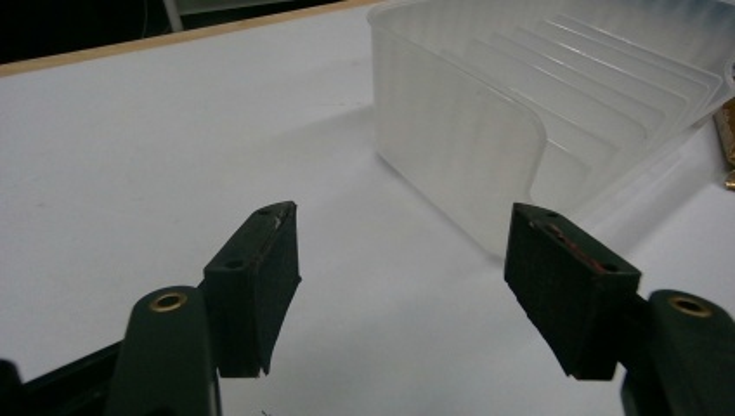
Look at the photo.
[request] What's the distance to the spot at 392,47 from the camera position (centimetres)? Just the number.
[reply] 19.1
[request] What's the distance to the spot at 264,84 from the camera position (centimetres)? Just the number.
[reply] 32.2
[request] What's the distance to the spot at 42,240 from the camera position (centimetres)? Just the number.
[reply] 20.2
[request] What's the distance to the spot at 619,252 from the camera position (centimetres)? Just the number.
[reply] 21.7
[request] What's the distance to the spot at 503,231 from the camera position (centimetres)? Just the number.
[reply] 19.1
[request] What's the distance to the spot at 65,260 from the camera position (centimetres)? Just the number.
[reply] 19.4
